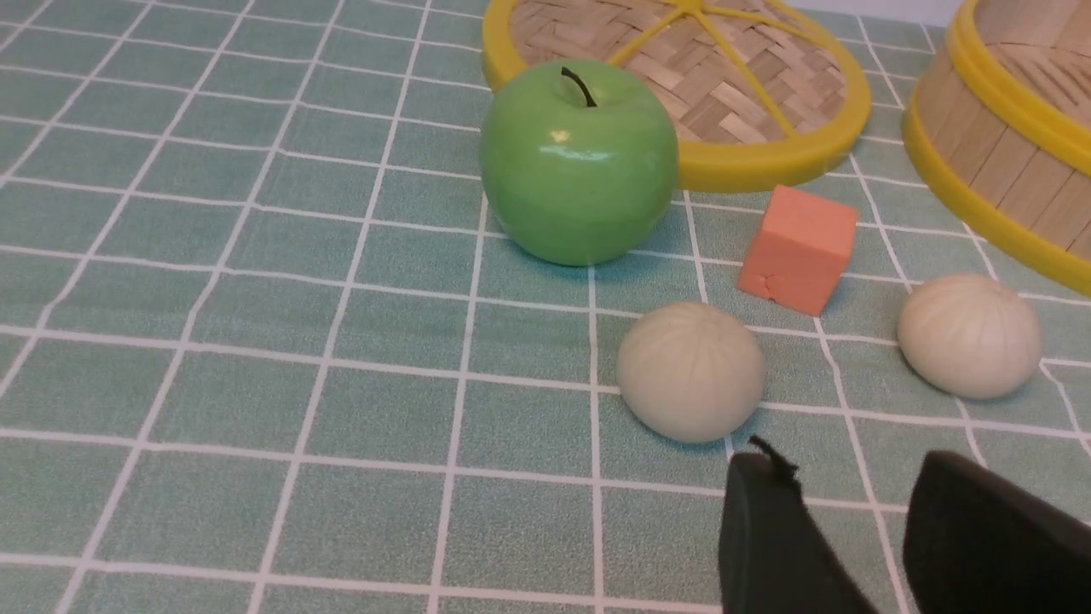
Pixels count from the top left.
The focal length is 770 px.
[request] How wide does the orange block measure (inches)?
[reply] 1.4
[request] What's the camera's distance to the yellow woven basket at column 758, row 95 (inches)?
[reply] 15.6
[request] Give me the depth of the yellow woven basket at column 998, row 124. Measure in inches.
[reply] 14.3
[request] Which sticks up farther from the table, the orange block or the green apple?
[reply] green apple
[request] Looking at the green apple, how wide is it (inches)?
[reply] 3.0
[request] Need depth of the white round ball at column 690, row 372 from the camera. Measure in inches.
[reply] 9.8
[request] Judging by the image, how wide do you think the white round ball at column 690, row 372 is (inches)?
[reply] 1.9
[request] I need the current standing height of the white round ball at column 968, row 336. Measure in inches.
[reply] 1.4
